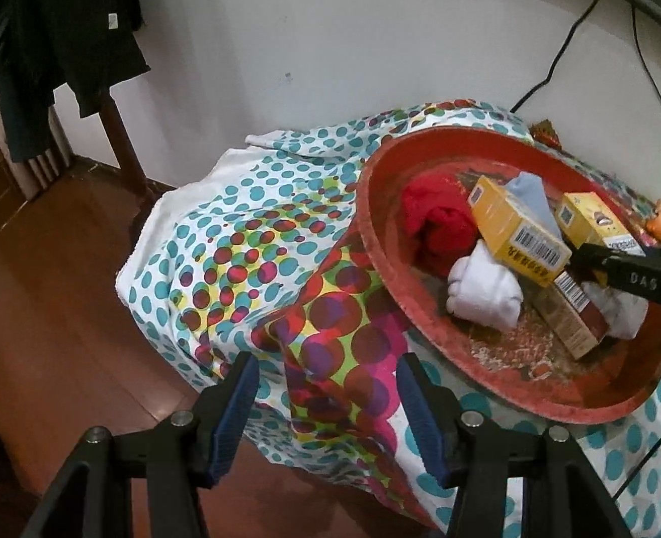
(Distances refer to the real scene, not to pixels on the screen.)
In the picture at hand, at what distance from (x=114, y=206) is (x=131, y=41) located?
40.75 inches

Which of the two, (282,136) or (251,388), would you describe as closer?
(251,388)

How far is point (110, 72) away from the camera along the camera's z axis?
0.45 m

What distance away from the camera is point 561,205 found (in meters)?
0.21

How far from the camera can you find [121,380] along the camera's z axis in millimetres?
742

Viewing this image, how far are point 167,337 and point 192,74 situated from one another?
0.70 meters

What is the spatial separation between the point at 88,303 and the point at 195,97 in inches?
33.02

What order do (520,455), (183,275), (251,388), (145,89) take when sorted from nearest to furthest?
(520,455) < (251,388) < (183,275) < (145,89)

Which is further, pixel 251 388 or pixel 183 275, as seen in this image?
pixel 183 275

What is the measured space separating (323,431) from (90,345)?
100.5 centimetres

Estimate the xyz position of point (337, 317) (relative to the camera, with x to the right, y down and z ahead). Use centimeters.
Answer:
(0.4, 3.1, 19.7)

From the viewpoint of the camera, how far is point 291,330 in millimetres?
194

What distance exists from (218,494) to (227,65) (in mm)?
1037

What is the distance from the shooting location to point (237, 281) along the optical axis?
0.34 m

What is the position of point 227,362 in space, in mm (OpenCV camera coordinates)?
(-108, 98, 302)

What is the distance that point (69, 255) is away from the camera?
106.7cm

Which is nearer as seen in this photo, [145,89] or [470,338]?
[470,338]

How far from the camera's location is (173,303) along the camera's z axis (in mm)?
348

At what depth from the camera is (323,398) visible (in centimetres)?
20.2

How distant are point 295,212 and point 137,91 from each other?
92.0cm

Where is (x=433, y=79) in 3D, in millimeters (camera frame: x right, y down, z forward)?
(175, -319, 430)

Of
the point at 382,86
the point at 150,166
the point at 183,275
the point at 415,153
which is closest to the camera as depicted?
the point at 415,153

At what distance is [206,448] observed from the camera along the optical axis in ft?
0.21
